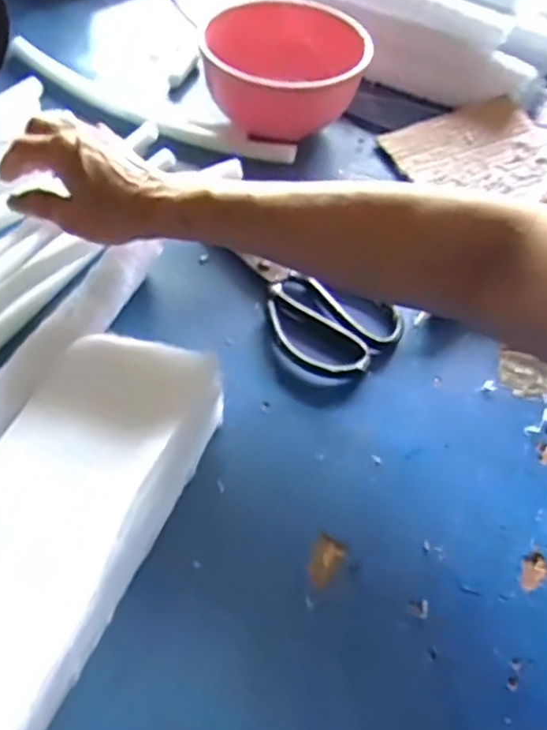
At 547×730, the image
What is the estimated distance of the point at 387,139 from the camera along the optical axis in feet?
1.975

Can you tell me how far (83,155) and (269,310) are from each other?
0.161 m

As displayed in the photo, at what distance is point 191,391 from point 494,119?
0.436 meters

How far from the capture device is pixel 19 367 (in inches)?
15.09

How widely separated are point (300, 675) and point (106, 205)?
11.92 inches

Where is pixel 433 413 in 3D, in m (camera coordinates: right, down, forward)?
(0.108, 0.034, 0.427)

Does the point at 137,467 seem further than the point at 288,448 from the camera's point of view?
No

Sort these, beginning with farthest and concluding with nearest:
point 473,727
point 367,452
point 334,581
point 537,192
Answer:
point 537,192 → point 367,452 → point 334,581 → point 473,727

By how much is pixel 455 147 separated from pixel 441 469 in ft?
1.089

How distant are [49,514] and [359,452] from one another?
0.631ft

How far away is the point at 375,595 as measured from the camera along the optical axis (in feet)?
1.137

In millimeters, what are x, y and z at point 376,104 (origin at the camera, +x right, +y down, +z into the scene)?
(104, -264, 663)

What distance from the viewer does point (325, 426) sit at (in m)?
0.411

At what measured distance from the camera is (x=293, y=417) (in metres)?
0.414

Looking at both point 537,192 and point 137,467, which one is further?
point 537,192

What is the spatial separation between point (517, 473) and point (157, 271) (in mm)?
295

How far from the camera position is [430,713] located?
310mm

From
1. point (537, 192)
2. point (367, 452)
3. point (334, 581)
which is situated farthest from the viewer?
point (537, 192)

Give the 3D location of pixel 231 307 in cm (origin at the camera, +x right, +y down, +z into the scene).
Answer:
(-3.2, -4.2, 46.9)

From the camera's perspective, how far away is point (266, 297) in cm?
47.1

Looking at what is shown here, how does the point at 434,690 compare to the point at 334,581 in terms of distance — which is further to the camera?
the point at 334,581

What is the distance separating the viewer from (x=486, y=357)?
452 mm

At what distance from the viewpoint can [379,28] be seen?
0.657 metres
